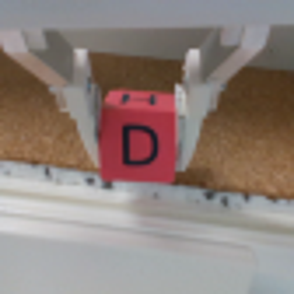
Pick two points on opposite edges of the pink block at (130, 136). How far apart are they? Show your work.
Real span ≈ 3.3 cm
Opposite edges: (103, 136), (173, 136)
Span in pixels = 173 − 103 = 70 px
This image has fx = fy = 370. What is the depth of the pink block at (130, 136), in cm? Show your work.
Distance = focal length × real span / span in pixels = 370 × 3.3 / 70 = 17.4 cm
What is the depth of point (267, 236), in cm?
18.1
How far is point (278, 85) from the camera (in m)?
0.381
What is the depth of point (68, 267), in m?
0.174
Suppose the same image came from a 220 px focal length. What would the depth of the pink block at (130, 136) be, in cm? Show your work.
Distance = focal length × real span / span in pixels = 220 × 3.3 / 70 = 10.4 cm
